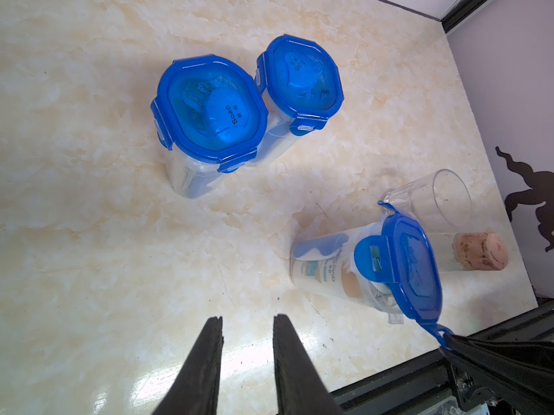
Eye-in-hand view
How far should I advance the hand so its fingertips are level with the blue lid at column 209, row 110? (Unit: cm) About 12 cm
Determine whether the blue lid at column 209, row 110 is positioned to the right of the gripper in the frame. No
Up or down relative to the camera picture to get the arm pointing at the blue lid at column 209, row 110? Up
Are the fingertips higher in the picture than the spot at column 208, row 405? Yes
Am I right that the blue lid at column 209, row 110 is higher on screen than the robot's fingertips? Yes
